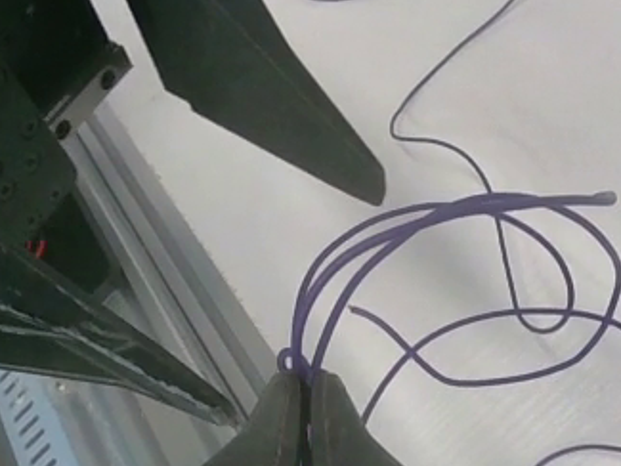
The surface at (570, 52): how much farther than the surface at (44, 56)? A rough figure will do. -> 16cm.
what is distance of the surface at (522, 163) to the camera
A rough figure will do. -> 35cm.
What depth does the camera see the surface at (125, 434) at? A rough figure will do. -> 39cm.
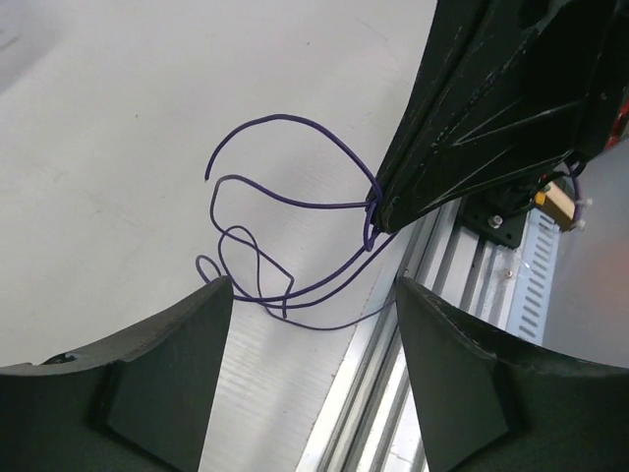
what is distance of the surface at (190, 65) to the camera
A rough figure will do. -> 38cm.
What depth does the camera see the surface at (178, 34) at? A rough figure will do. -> 39cm.
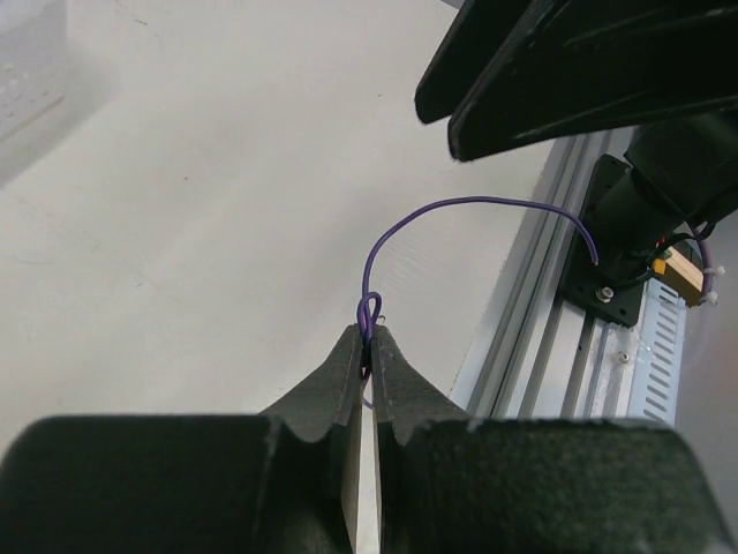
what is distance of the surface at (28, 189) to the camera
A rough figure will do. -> 32cm.
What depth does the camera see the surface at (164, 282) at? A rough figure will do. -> 31cm.
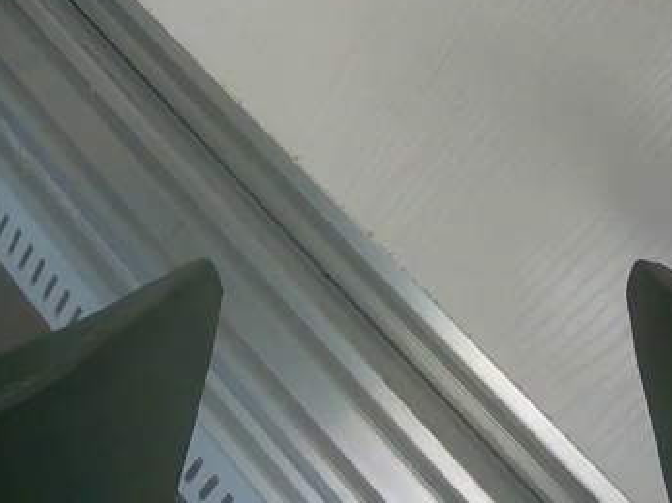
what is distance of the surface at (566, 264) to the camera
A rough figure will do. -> 26cm.
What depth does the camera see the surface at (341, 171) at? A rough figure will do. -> 30cm.
